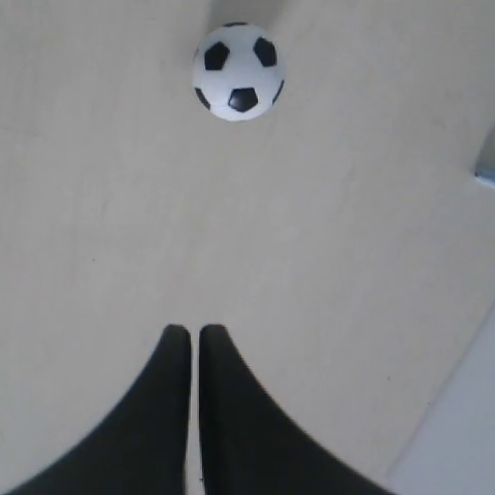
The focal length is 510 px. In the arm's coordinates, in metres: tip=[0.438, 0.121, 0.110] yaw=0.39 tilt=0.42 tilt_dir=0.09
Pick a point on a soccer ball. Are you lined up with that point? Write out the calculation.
Soccer ball: at (238, 67)
Where the gripper would land: (93, 185)
Error right in the image ≈ 0.047 m
Error up in the image ≈ 0.052 m
Image right, in the arm's axes = (cos(yaw), sin(yaw)) = (cos(0.39), sin(0.39)) = (0.925, 0.380)
Image up, in the arm's axes = (-sin(yaw), cos(yaw)) = (-0.380, 0.925)
Move = error right · image right + error up · image up = 0.047 · (0.925, 0.380) + 0.052 · (-0.380, 0.925) = (0.024, 0.066) m
Goal = tip + move = (0.438, 0.121) + (0.024, 0.066) = (0.462, 0.187) m
Distance to move = √(0.024² + 0.066²) = 0.070 m
Lined up (within 0.02 m)? 0.070 ≥ 0.02, so no
